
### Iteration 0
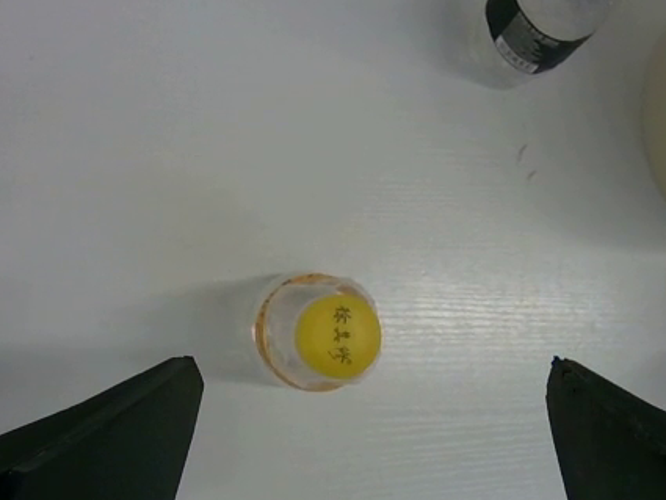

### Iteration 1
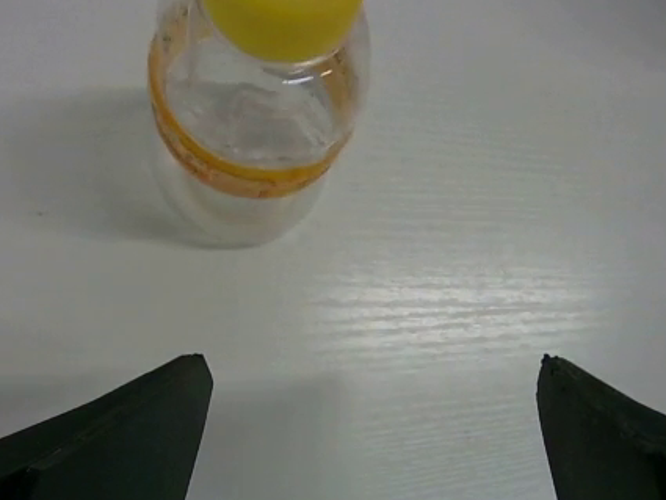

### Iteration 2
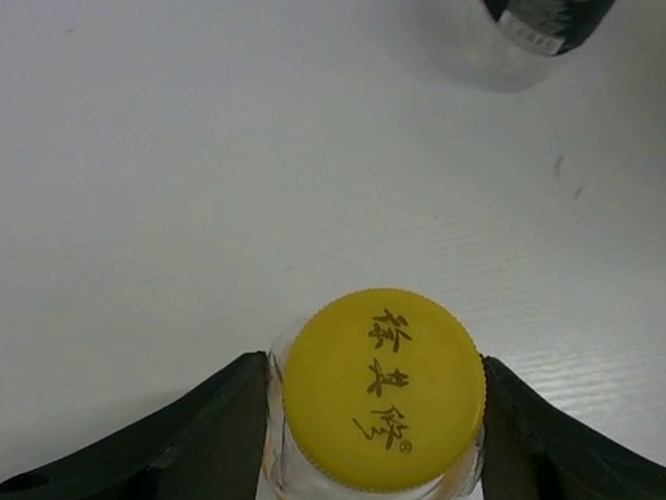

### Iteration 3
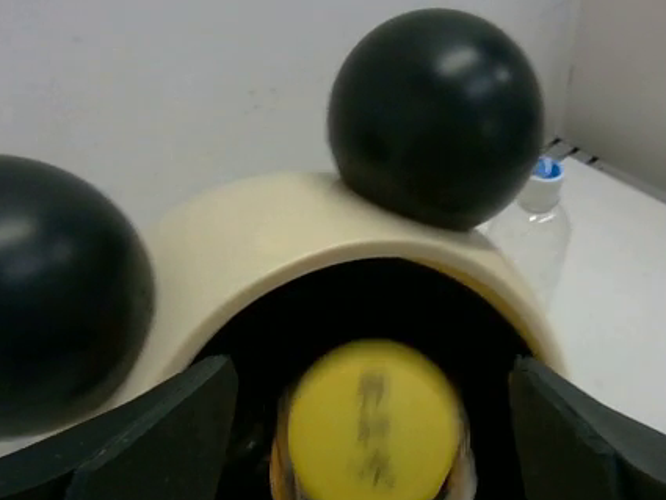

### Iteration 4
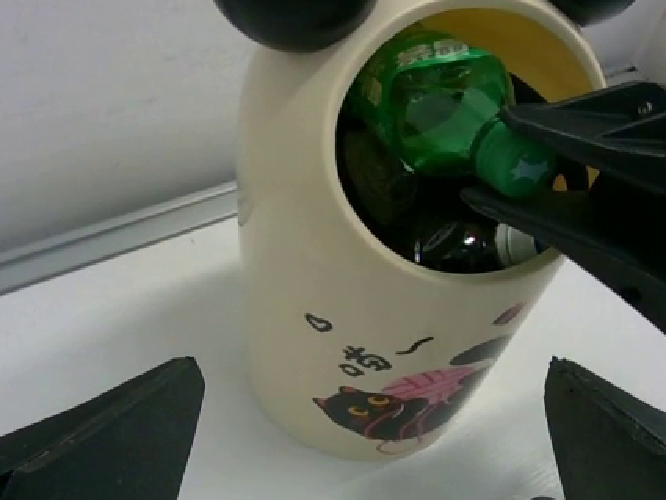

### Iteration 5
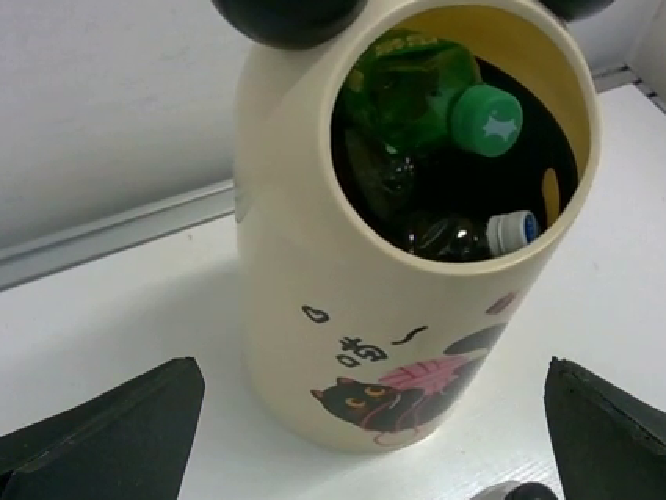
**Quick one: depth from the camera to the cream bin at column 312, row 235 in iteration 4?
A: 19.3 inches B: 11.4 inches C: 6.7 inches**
B

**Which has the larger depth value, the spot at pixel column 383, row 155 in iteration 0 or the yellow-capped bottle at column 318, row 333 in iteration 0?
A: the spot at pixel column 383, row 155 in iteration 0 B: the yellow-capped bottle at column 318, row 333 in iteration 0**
A

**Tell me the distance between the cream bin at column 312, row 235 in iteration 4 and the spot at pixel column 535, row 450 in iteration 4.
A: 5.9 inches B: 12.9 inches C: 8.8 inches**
B

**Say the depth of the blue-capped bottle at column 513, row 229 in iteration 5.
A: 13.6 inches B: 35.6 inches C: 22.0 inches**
A

